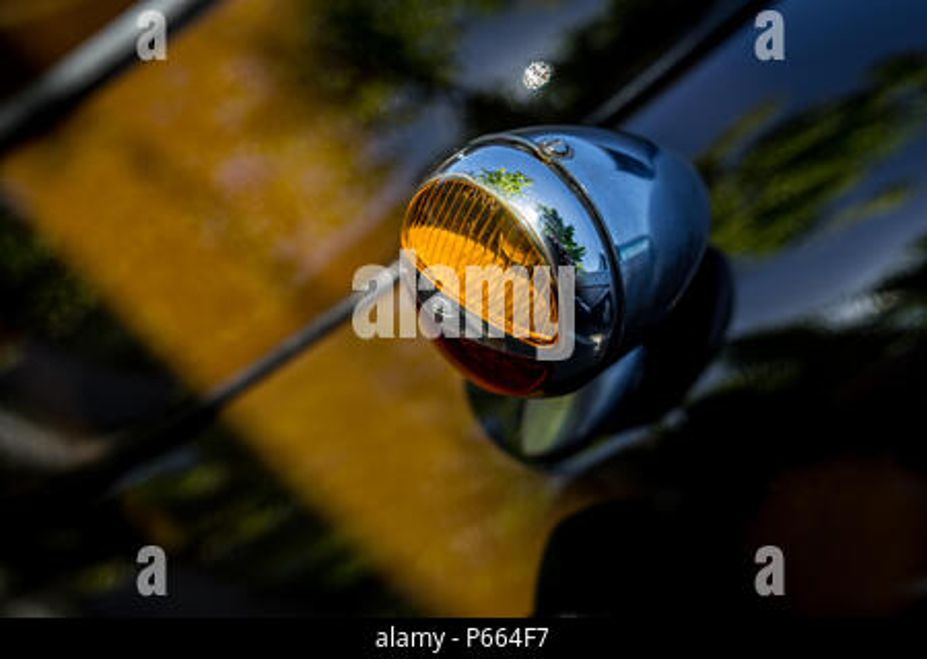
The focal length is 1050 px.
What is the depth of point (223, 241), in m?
0.44
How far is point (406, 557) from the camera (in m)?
0.41
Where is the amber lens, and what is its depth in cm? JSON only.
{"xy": [489, 250], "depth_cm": 32.4}
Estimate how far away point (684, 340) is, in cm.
38.9
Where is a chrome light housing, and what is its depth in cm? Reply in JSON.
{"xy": [563, 227], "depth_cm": 32.2}
